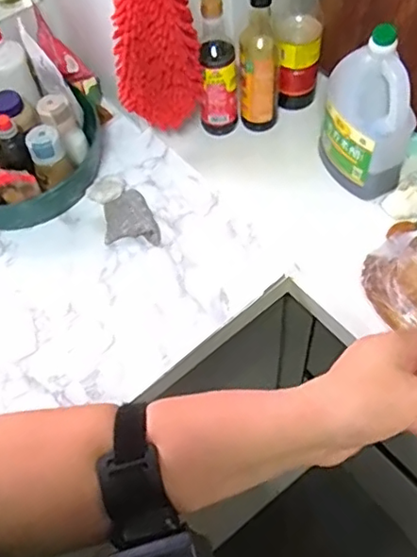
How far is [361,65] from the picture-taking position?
741mm

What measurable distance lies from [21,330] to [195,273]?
254mm

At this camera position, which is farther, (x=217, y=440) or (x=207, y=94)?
(x=207, y=94)

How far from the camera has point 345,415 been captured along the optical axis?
34.6 cm

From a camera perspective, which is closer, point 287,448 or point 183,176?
point 287,448

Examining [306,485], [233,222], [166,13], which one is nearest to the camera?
[166,13]

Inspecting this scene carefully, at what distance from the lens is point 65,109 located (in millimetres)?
838

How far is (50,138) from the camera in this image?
2.593 ft

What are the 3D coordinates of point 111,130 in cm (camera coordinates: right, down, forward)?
(-16.7, -25.5, 98.4)

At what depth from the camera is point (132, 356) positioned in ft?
2.54

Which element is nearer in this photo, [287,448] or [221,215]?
[287,448]

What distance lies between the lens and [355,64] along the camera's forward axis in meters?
0.75

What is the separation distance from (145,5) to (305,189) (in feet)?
1.18

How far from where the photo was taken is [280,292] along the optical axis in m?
0.82

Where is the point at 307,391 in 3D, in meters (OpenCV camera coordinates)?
(0.062, 0.070, 0.370)

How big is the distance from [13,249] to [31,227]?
1.73 inches

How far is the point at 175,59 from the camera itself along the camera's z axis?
801mm

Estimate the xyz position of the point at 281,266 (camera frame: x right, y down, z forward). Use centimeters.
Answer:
(10.4, -1.7, 82.5)

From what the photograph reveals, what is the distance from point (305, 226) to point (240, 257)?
0.372 feet

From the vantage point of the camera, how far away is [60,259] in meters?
0.86

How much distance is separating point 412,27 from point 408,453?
0.59 meters

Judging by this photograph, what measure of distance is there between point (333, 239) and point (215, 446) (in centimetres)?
55.2

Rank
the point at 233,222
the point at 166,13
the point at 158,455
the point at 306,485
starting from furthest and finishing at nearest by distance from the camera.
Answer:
the point at 306,485 > the point at 233,222 > the point at 166,13 > the point at 158,455
